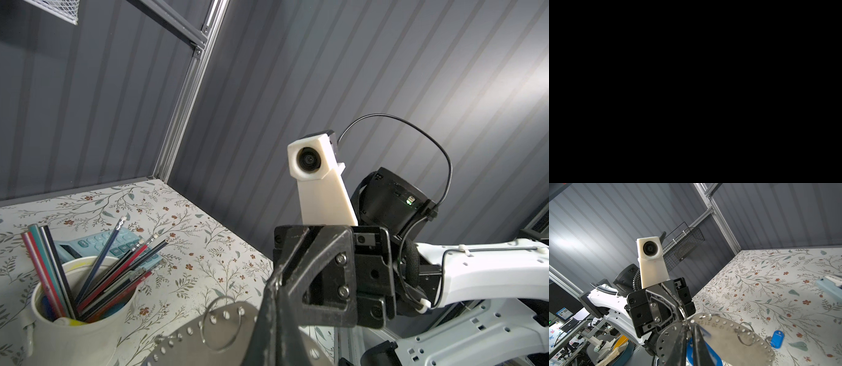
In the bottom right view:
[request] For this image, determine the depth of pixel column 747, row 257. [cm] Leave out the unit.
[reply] 68.5
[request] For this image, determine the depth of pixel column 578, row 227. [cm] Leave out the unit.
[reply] 59.3
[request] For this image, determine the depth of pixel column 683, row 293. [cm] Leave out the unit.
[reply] 20.1
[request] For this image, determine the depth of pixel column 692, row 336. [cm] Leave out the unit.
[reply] 8.4
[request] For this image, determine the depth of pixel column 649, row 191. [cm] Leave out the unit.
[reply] 65.8
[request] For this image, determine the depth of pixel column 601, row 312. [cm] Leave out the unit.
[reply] 39.3
